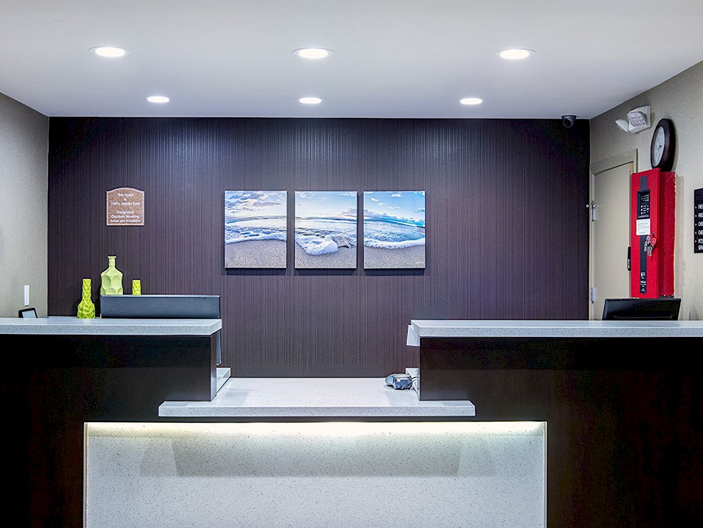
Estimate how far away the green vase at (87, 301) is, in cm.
561.7
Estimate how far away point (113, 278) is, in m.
5.680
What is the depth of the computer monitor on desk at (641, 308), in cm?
379.9
